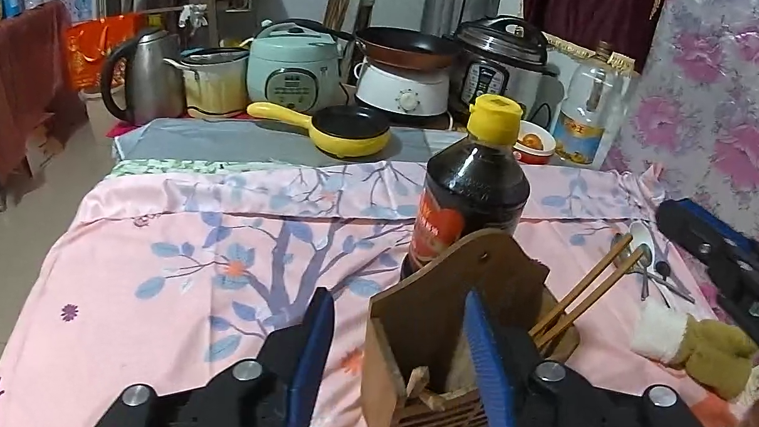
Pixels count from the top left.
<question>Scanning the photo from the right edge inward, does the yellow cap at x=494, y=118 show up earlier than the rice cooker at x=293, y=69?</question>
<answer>Yes</answer>
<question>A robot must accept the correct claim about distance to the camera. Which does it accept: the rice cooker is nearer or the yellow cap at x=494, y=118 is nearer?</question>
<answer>The yellow cap is nearer</answer>
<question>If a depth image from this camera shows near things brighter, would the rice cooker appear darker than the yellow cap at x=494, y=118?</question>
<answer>Yes</answer>
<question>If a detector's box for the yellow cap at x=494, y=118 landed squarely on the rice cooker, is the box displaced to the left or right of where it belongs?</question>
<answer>Left</answer>
